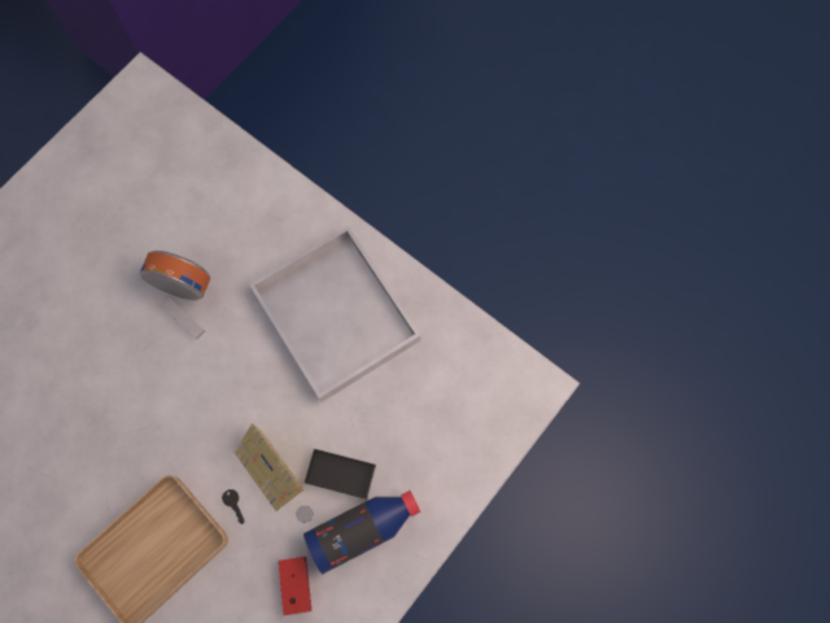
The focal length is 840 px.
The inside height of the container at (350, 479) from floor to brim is 13 mm.
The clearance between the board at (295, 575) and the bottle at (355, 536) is 11 mm.
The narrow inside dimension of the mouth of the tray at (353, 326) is 142 mm.
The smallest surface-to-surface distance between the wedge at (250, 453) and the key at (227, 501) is 25 mm.
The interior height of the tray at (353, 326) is 24 mm.
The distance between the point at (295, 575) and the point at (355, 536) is 96 mm.
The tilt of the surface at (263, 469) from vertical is 32°.
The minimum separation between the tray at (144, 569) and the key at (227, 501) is 19 mm.
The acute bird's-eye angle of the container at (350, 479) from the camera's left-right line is 14°.
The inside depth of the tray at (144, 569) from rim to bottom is 19 mm.
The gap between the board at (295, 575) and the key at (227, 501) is 64 mm.
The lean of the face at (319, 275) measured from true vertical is 90°.
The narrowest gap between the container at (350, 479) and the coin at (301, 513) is 25 mm.
